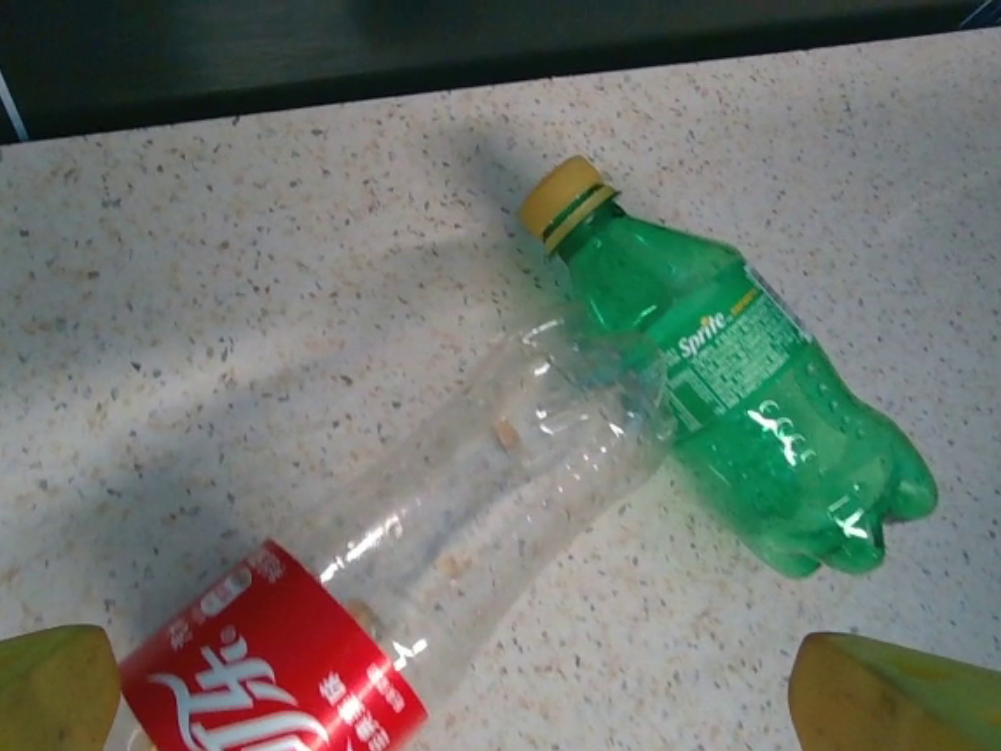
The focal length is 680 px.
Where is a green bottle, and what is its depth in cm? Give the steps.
Pixel: (739, 411)
Edge pixels: (542, 181), (884, 554)
Size in the image = √((884 - 542)² + (554 - 181)²) = 506 px
Real size ≈ 16.1 cm
Distance = focal length · real size / size in the image = 680 · 16.1 / 506 = 21.6 cm
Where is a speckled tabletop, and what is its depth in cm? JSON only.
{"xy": [145, 315], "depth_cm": 21.4}
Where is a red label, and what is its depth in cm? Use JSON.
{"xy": [275, 697], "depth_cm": 14.0}
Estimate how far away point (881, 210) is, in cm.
32.6
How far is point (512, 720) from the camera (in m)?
0.213
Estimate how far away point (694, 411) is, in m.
0.211
